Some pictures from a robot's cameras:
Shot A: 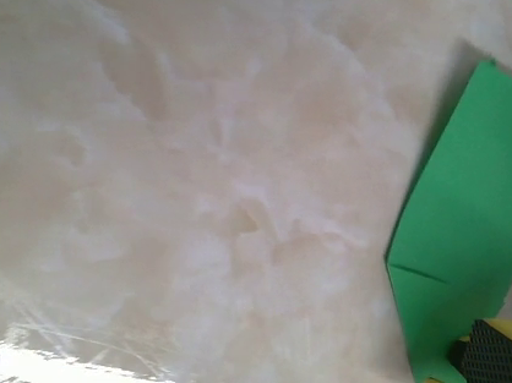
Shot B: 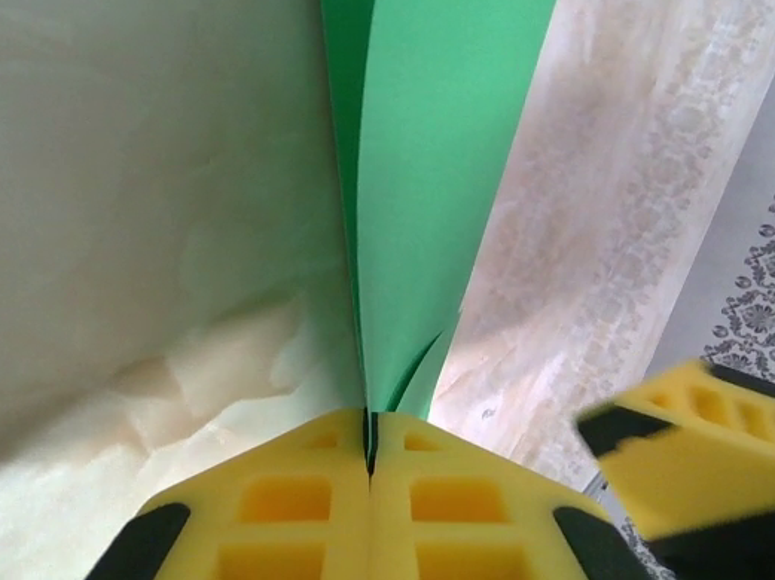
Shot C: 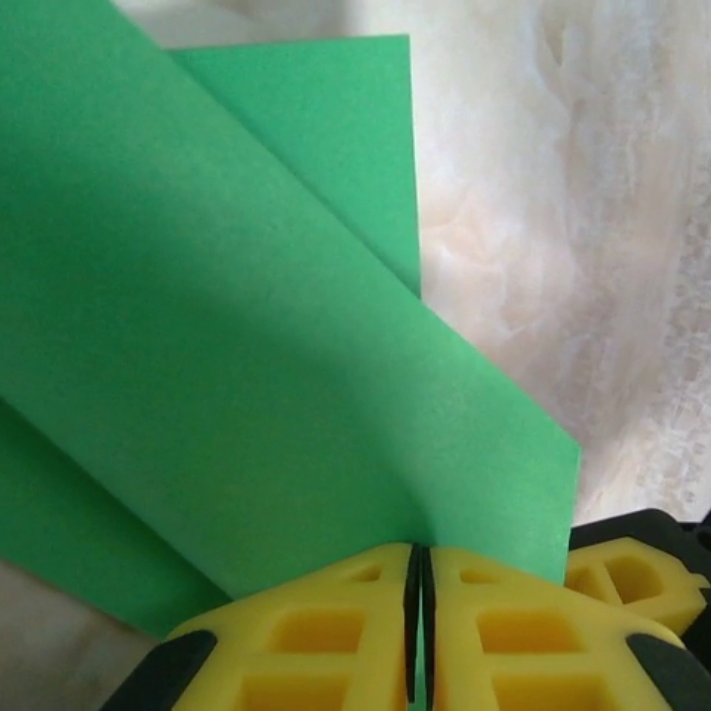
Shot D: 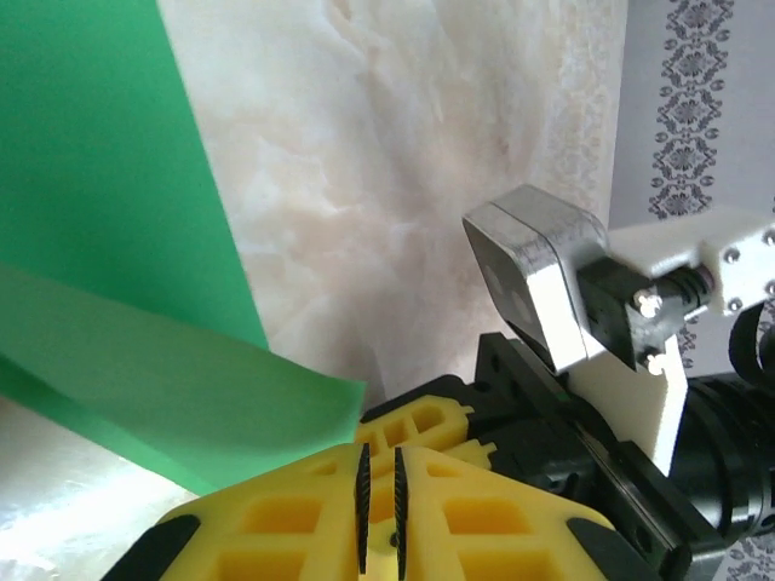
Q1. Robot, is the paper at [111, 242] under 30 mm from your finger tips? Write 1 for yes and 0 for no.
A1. 0

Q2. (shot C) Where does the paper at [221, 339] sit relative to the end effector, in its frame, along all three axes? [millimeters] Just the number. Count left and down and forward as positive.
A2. (+23, -44, -7)

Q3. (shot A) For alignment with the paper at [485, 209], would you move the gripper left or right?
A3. right

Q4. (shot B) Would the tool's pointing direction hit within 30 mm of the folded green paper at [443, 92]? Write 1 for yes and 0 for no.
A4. 0

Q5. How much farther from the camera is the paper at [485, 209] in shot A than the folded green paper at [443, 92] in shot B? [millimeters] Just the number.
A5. 115

